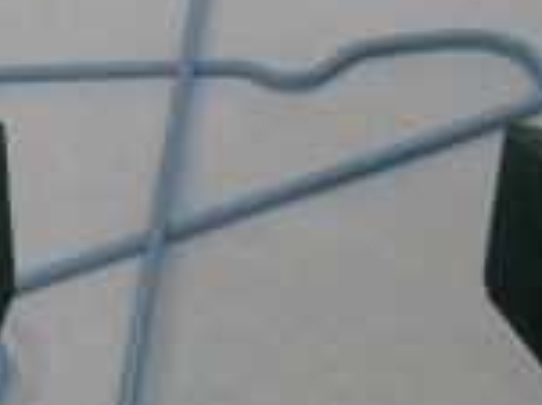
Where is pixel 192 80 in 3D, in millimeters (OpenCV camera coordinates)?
(-25, -39, 245)

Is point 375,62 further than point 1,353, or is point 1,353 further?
point 375,62

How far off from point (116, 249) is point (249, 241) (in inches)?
1.45

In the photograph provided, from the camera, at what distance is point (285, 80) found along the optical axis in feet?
0.78

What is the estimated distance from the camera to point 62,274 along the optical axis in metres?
0.21

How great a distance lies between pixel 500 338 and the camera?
0.19 m

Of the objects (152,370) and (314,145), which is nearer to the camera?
(152,370)

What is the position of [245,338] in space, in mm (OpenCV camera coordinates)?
(-7, 34, 198)

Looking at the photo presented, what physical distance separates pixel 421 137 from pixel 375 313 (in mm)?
52

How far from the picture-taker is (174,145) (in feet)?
0.76

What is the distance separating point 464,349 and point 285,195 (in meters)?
0.06

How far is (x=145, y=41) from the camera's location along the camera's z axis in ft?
0.84

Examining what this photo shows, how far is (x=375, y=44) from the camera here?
23.7 cm

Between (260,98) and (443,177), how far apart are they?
0.06 m

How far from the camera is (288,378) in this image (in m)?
0.19

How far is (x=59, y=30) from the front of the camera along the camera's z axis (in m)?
0.27

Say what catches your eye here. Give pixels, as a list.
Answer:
- crossed wires (184, 69)

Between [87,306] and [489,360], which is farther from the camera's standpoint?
[87,306]
